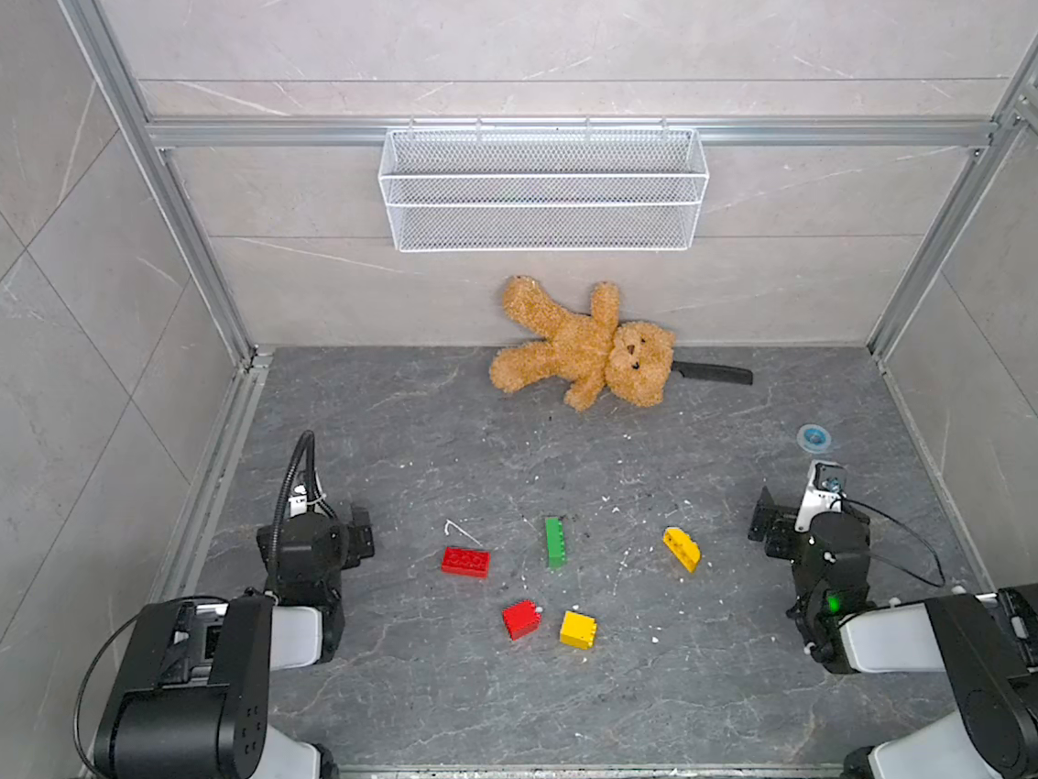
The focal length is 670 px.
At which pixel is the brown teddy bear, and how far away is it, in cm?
(595, 351), 113.4 cm
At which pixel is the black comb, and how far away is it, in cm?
(718, 373), 119.6 cm
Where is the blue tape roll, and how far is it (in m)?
(814, 439), 1.103 m
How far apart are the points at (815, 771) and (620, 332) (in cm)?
67.5
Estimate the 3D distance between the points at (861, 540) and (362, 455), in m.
0.730
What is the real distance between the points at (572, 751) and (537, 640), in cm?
14.2
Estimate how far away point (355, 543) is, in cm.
87.1
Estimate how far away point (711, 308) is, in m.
1.210
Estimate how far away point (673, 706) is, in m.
0.840
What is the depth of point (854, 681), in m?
0.856
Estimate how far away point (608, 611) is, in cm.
91.5
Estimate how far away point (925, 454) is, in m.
1.149
